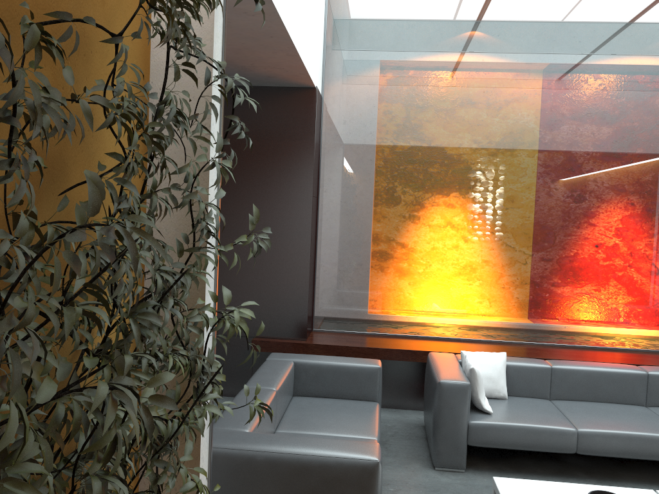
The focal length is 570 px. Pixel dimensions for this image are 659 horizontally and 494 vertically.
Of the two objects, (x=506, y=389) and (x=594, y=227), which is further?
(x=594, y=227)

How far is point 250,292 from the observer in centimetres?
549

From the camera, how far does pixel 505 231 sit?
571 cm

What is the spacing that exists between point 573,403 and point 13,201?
4533 millimetres

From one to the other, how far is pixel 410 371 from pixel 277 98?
2866 mm

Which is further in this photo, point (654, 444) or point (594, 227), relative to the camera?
point (594, 227)

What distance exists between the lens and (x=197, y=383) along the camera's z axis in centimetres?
192

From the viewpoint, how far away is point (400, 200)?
5.79 m

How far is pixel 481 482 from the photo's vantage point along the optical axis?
3957mm

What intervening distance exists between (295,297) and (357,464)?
9.34ft

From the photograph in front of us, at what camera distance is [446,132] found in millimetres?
5718

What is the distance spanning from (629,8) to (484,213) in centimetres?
239

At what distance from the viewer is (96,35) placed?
5.93 ft

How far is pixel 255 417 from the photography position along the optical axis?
3.18 meters

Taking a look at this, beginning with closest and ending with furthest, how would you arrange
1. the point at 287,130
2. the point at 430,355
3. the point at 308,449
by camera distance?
the point at 308,449 < the point at 430,355 < the point at 287,130

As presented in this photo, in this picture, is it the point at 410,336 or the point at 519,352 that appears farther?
the point at 410,336

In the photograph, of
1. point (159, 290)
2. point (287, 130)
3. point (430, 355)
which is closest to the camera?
point (159, 290)

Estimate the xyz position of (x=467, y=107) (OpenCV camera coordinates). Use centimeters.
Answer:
(138, -139, 569)

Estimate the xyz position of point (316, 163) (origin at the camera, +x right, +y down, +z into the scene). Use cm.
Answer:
(-13, -82, 559)

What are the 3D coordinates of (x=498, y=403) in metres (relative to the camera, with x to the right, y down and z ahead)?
(1.32, 1.23, 4.47)

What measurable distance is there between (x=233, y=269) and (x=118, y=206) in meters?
4.03

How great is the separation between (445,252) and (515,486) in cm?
262

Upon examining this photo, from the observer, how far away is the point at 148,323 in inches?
63.7
